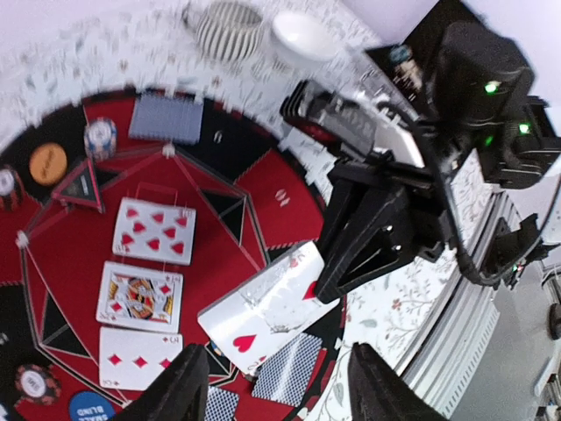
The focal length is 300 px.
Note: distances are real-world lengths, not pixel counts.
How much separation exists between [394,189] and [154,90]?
33.5cm

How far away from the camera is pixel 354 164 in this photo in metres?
0.215

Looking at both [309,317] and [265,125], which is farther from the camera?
[265,125]

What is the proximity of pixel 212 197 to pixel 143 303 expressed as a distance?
142mm

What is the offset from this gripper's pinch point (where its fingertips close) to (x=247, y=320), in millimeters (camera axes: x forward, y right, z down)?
(76, -18, 17)

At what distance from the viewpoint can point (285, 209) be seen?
14.61 inches

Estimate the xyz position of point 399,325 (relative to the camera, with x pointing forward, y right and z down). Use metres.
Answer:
(0.376, 0.171, 0.168)

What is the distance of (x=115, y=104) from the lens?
1.094 feet

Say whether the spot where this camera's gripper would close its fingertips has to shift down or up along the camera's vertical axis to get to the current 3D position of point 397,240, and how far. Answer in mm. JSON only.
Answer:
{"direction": "up", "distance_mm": 28}

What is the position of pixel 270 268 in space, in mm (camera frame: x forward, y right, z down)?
(182, -5, 38)

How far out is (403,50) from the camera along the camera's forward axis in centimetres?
60.9

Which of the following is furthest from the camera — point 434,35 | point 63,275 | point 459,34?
point 434,35

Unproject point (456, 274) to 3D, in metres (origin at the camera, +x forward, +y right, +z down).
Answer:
(0.458, 0.317, 0.120)

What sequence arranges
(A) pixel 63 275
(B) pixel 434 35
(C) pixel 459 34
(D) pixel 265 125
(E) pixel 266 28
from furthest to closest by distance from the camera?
(B) pixel 434 35
(E) pixel 266 28
(D) pixel 265 125
(A) pixel 63 275
(C) pixel 459 34

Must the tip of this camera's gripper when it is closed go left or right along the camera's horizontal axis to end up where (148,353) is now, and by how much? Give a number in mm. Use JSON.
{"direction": "left", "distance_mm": 128}

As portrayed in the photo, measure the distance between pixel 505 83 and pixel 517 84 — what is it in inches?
0.75

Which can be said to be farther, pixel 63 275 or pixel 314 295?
pixel 63 275

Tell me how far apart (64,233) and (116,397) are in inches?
6.97

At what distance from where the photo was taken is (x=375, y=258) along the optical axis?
203 millimetres

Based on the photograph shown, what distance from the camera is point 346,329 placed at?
1.133ft

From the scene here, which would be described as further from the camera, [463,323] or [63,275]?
[463,323]

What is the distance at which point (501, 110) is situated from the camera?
0.169 meters

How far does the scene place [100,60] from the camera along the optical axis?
0.350 m

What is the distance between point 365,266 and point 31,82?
470mm

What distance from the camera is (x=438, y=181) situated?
164 mm

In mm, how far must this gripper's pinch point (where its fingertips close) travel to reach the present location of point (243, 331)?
82

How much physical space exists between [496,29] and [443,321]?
2.056ft
